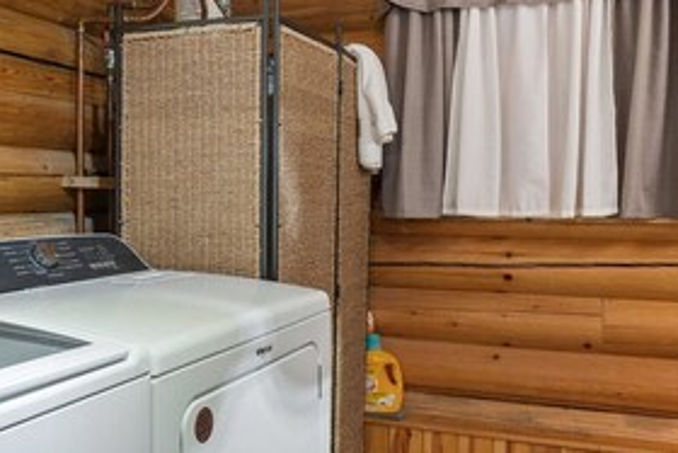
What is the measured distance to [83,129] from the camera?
2292mm

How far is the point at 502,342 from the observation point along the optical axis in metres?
2.83

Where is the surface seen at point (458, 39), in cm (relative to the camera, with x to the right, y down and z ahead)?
(43, -69, 269)

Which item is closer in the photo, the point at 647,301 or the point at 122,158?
the point at 122,158

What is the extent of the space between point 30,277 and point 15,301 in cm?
17

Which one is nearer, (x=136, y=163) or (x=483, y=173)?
(x=136, y=163)

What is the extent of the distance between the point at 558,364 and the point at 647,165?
31.0 inches

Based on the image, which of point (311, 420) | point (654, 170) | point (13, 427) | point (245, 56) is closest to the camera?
point (13, 427)

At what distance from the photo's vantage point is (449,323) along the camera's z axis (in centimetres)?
287

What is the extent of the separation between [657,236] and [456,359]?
85 centimetres

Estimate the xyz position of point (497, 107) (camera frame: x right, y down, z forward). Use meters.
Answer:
(0.56, -0.43, 2.66)

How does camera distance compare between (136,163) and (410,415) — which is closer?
(136,163)

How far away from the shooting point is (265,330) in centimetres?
139

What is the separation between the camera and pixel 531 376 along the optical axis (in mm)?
2802

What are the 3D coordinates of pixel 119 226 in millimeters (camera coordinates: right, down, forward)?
(-666, -2, 2182)

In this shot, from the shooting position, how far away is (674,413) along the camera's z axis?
106 inches

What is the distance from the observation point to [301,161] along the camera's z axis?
2.16 metres

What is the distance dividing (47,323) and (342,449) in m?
1.60

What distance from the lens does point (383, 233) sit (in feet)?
9.61

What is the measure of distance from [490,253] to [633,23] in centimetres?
94

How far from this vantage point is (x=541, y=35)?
2602 mm

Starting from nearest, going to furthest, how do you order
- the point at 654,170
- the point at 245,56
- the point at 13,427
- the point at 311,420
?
the point at 13,427 < the point at 311,420 < the point at 245,56 < the point at 654,170

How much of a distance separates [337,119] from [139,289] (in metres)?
1.11
